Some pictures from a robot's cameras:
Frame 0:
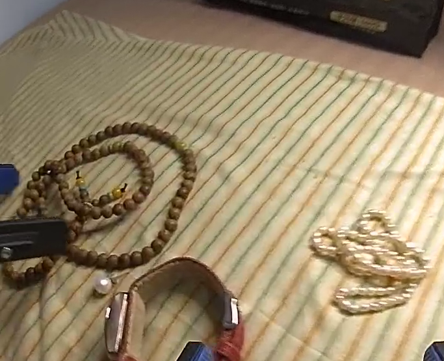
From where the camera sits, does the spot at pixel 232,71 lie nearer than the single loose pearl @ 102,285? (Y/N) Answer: N.
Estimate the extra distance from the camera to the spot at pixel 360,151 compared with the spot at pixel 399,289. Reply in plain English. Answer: Compared with the spot at pixel 399,289, the spot at pixel 360,151 is farther from the lens by 57 millimeters.
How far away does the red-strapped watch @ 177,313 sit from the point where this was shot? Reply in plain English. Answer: The camera sees the red-strapped watch @ 177,313 at a depth of 174 millimeters.
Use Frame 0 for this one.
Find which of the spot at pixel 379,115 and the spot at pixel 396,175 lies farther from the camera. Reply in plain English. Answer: Looking at the spot at pixel 379,115 and the spot at pixel 396,175, the one further back is the spot at pixel 379,115.
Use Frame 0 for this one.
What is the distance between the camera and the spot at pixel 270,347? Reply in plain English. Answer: From the lens, the spot at pixel 270,347 is about 156 millimeters away.
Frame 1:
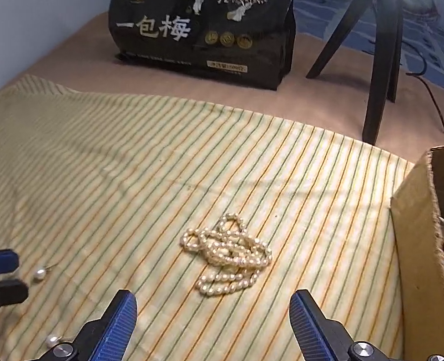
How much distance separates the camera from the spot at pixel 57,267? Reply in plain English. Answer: The picture puts the spot at pixel 57,267 at a depth of 164 millimeters.
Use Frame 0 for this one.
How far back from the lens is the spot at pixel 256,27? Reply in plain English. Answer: Relative to the camera, the spot at pixel 256,27 sits at a depth of 339 millimeters.
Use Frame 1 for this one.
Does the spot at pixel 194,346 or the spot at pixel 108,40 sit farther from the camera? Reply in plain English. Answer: Looking at the spot at pixel 194,346 and the spot at pixel 108,40, the one further back is the spot at pixel 108,40.
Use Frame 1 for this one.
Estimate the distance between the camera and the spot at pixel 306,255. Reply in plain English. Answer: The spot at pixel 306,255 sits 167 millimeters from the camera.
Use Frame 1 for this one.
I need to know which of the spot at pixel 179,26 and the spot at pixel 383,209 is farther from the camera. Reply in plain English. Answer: Checking the spot at pixel 179,26 against the spot at pixel 383,209, the farther from the camera turns out to be the spot at pixel 179,26.
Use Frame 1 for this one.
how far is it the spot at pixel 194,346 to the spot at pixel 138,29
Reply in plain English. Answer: A straight line from the spot at pixel 194,346 to the spot at pixel 138,29 would be 341 millimeters long.
